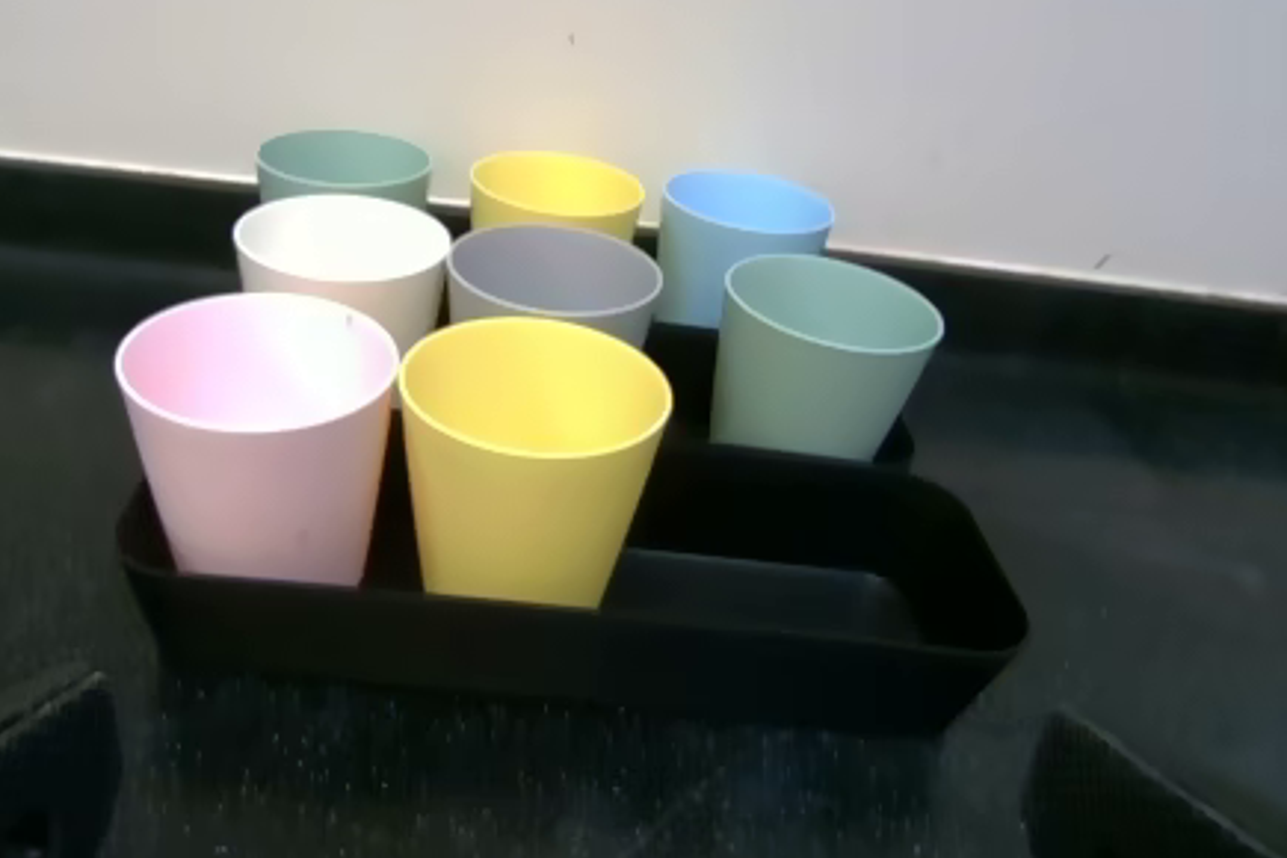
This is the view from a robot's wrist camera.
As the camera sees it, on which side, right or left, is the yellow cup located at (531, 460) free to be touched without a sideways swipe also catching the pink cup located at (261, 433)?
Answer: right
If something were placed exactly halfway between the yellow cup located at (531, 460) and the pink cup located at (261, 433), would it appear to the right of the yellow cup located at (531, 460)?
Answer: no
